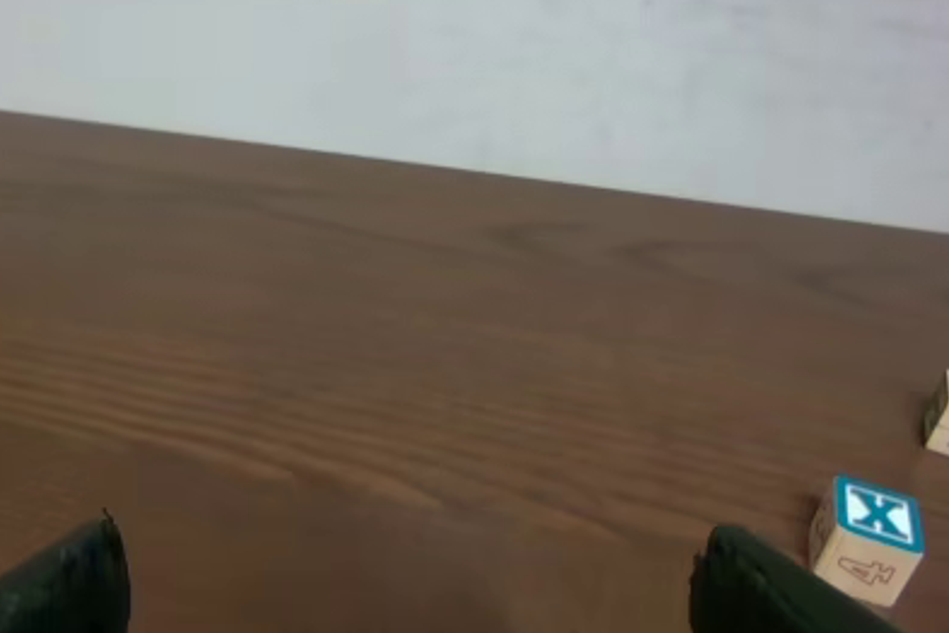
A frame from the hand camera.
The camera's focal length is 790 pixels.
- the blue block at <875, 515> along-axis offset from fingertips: 15.2 centimeters
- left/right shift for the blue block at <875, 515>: 17.2 centimeters to the right
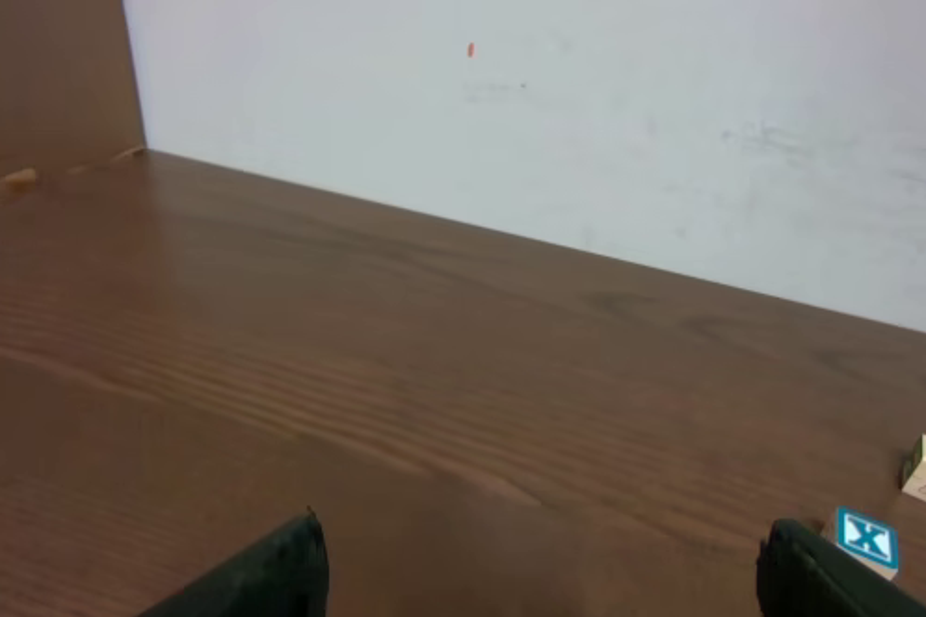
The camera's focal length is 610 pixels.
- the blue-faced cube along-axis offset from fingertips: 15.4 centimeters
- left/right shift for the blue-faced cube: 16.0 centimeters to the right
